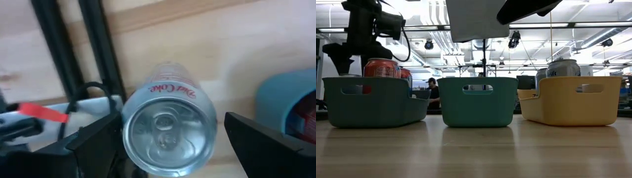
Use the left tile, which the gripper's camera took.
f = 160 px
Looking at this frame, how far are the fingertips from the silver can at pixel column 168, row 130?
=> 1.2 centimeters
